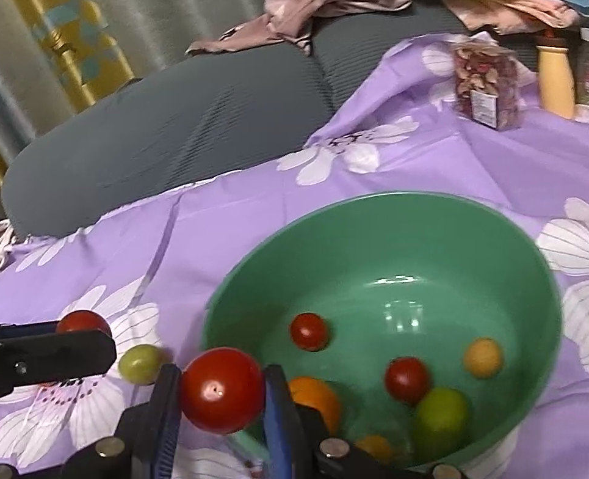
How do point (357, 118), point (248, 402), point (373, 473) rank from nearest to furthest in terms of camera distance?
point (373, 473)
point (248, 402)
point (357, 118)

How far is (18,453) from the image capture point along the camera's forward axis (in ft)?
0.783

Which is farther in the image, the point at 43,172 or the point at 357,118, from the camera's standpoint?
the point at 43,172

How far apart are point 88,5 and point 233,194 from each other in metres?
0.869

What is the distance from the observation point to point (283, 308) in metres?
0.279

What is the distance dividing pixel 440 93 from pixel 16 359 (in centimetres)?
64.3

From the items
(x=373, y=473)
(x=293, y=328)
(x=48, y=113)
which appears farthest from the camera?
(x=48, y=113)

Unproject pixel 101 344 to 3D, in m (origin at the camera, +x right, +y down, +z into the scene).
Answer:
(-0.073, 0.039, 0.124)

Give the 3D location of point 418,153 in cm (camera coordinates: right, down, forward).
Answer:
(15.5, -10.7, 44.0)

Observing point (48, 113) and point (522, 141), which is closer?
point (522, 141)

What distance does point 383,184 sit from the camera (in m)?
0.417

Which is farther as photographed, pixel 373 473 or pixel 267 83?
pixel 267 83

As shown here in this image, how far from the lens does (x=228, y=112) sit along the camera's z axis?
61.8 cm

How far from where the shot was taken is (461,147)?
40.8 cm

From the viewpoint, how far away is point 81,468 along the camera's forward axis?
0.058 m

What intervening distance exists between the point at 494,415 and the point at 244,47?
0.646m

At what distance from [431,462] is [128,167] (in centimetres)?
67.8

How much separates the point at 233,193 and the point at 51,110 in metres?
0.874

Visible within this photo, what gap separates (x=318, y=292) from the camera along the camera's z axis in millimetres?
294

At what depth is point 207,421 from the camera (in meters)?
0.101

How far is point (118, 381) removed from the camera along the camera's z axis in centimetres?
30.2

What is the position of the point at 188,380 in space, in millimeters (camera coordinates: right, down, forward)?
(-31, 43, 104)

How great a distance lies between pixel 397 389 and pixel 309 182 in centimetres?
32.5
